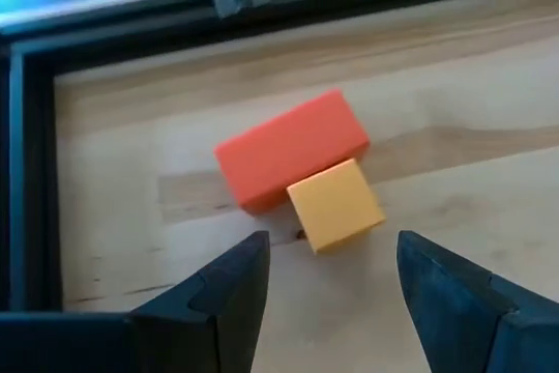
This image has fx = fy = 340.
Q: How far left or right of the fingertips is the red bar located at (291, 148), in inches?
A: 0.7 inches left, roughly.
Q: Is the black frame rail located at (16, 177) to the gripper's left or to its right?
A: Left for the black frame rail located at (16, 177).
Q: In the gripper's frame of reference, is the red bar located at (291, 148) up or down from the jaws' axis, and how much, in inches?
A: It's 0.9 inches up in the gripper's frame.
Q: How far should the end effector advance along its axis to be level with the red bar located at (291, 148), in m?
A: Roughly 0.043 metres.
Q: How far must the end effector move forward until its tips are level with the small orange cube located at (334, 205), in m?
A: The small orange cube located at (334, 205): 0.029 metres.
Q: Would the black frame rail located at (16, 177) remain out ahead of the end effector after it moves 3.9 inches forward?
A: no
